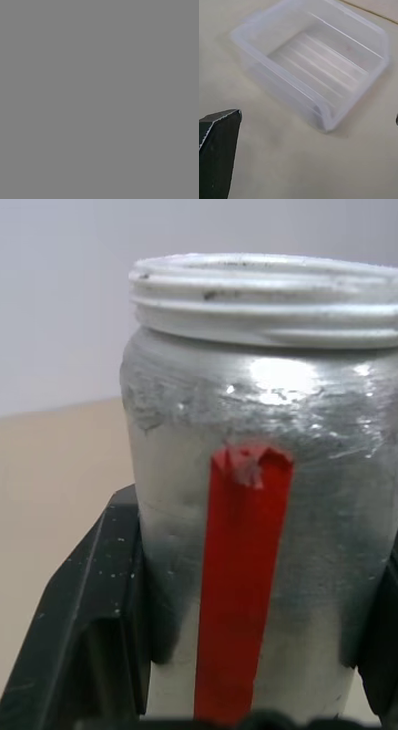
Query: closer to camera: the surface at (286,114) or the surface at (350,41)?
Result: The surface at (286,114).
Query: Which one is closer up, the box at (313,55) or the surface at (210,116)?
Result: The surface at (210,116).
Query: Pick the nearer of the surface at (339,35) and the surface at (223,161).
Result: The surface at (223,161).
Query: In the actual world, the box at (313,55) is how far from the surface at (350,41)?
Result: Roughly 0.047 m.
